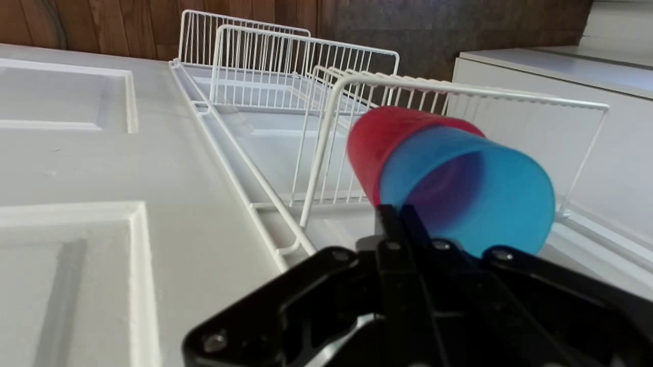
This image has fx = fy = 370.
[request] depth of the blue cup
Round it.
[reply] The depth is 19 cm.
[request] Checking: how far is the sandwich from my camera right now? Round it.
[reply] I can't tell, because I don't see any sandwich.
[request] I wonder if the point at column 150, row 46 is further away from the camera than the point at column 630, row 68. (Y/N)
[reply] N
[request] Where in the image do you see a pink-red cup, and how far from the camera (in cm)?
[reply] column 375, row 148, 20 cm
